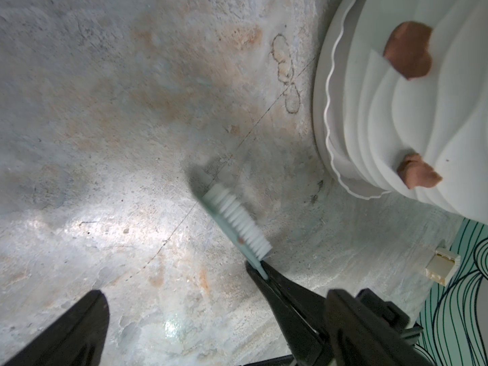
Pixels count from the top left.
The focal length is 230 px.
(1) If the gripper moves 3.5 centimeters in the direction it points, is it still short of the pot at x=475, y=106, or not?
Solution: yep
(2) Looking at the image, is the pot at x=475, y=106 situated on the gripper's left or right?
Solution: right
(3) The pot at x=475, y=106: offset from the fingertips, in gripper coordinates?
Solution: right by 12.8 centimeters, up by 6.4 centimeters, forward by 5.2 centimeters
